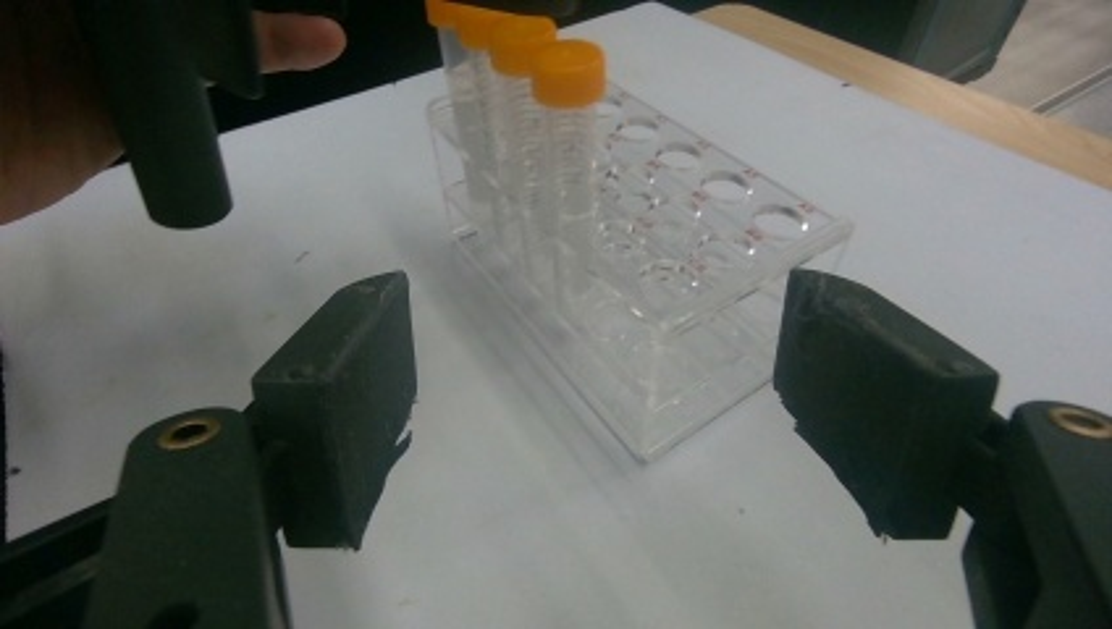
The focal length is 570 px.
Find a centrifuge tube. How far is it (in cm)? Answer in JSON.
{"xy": [570, 61], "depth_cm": 15.2}
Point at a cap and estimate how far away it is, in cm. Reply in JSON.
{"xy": [468, 30], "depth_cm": 18.1}
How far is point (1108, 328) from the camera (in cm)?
23.6
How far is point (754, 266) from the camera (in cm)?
16.9
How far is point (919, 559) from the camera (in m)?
0.177
